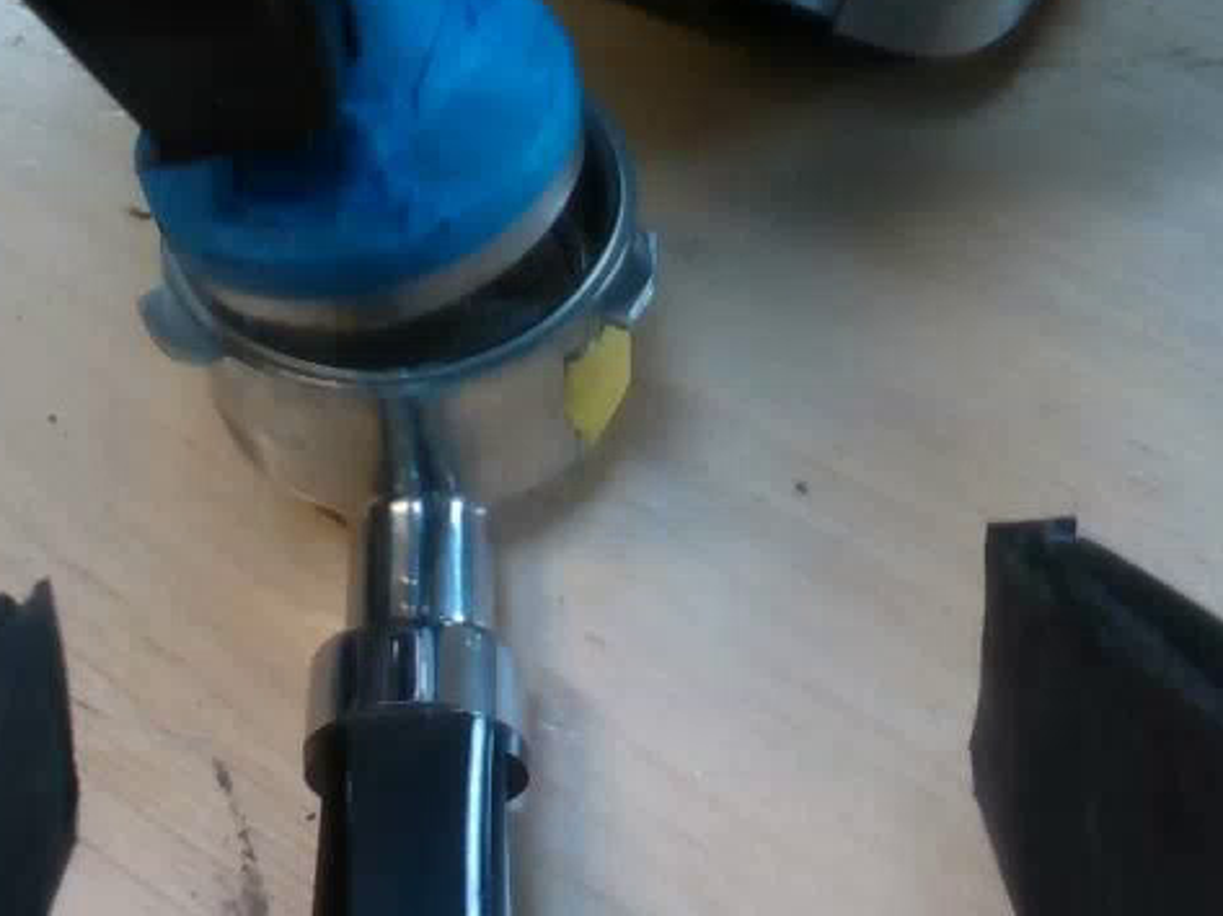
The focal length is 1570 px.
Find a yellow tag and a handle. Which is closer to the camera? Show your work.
Yellow tag: pixel (601, 373), depth ≈ 19.7 cm
Handle: pixel (412, 780), depth ≈ 17.2 cm
Comparison: 17.2 < 19.7
Closer: handle
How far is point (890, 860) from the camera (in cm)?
18.9
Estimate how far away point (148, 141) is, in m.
0.176
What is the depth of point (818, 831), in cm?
19.1
